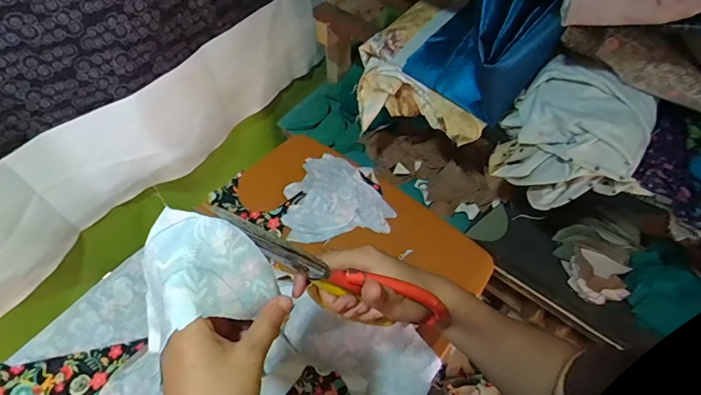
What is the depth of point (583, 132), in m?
0.559
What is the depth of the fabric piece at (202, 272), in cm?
28.4
